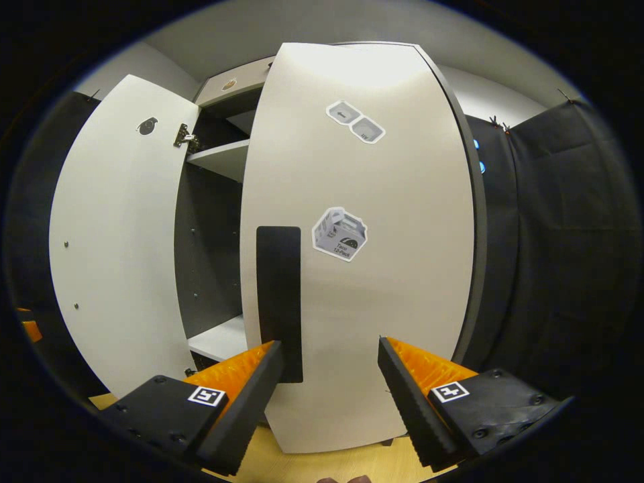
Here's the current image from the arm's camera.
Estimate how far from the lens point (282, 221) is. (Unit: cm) 22cm.
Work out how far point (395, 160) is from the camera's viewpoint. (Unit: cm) 21cm.
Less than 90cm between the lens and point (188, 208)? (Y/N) Y.
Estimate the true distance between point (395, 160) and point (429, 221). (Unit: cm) 8cm.
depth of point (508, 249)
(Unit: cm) 70cm.
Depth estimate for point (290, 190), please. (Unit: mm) 223mm.
